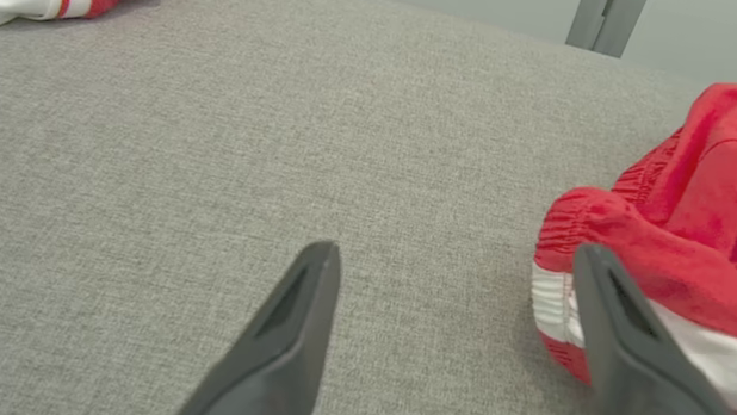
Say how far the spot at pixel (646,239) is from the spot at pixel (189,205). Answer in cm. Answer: 16.2 cm.
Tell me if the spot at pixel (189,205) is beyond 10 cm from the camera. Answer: Yes.
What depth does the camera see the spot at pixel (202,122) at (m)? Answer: 0.267 m.
